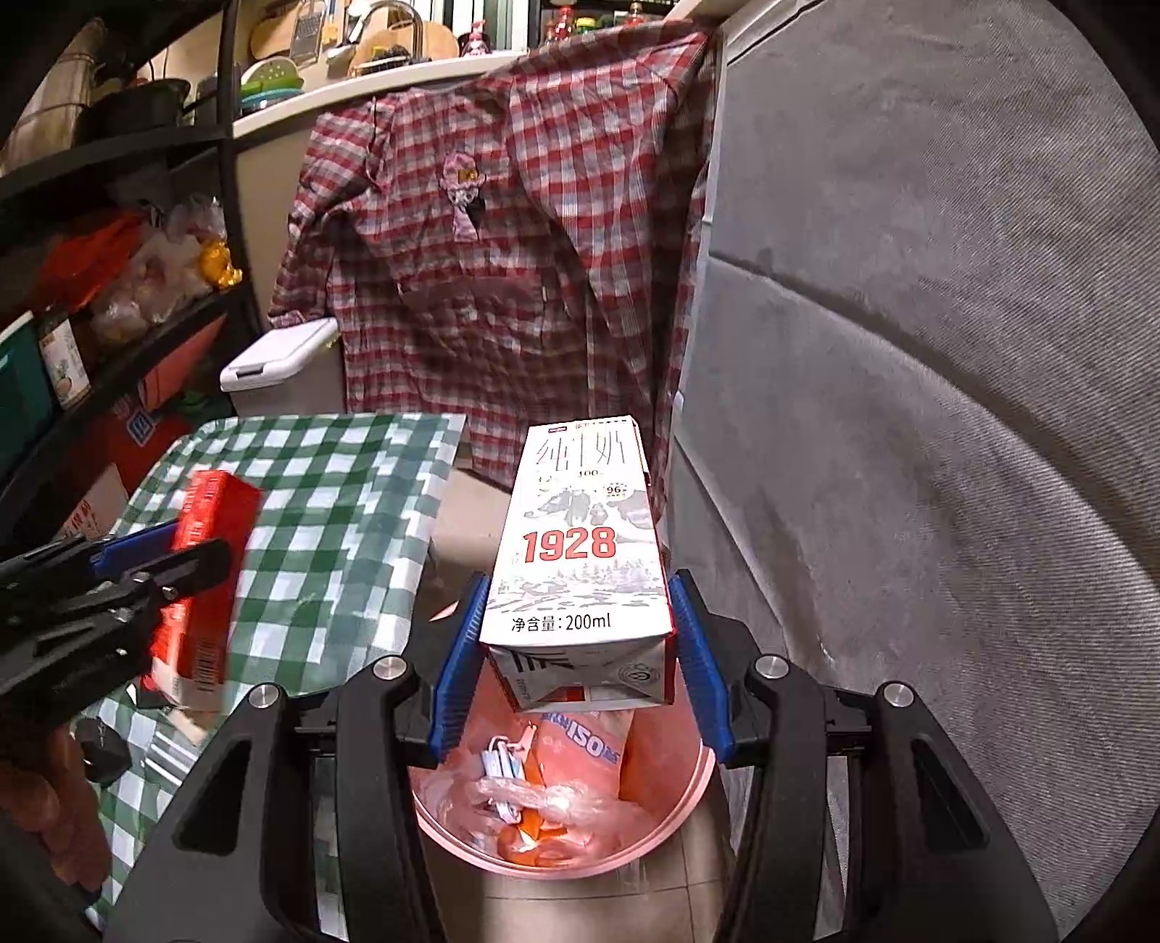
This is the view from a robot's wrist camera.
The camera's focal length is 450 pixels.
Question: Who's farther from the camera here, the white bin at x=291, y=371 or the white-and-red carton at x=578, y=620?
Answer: It would be the white bin.

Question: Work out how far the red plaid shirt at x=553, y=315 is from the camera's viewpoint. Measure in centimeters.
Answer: That's 59.9cm.

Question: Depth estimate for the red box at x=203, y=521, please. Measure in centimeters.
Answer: Somewhere near 13.5cm.

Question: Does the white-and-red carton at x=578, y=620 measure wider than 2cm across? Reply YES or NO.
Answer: YES

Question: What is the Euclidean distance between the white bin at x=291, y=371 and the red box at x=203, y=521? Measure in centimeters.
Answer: Straight line: 61.4cm.

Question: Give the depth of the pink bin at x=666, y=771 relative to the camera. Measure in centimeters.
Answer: It's about 31.4cm away.

